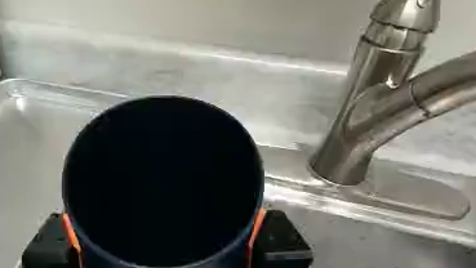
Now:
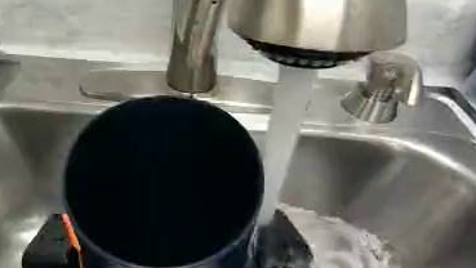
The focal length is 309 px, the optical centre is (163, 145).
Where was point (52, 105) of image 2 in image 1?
hidden
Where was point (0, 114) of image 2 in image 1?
hidden
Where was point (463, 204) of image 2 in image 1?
out of view
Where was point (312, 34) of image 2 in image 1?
out of view
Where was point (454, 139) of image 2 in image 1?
out of view
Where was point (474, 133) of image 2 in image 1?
out of view
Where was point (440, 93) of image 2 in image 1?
out of view
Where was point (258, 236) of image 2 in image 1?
on the gripper
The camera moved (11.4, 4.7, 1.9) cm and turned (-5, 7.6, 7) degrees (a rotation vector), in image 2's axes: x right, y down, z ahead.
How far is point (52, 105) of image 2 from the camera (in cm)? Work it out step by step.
Match in image 1: hidden, so can't triangulate
Depth by eye: about 35.5 cm
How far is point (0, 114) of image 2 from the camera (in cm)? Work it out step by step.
Match in image 1: hidden, so can't triangulate
Depth by eye: about 35.5 cm
